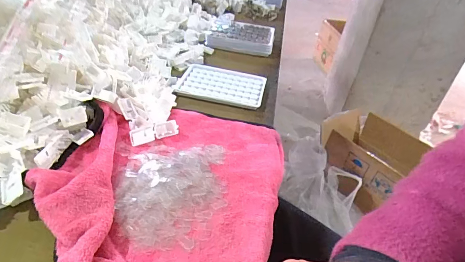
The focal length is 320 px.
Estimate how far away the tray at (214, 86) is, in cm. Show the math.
Opposite edges: (178, 78), (263, 95)
Actual size ~ 13.6 cm
Apparent size = sqrt((263 - 178)**2 + (95 - 78)**2) = 87 px
Depth = focal length * actual size / apparent size = 320 * 13.6 / 87 = 50.0 cm
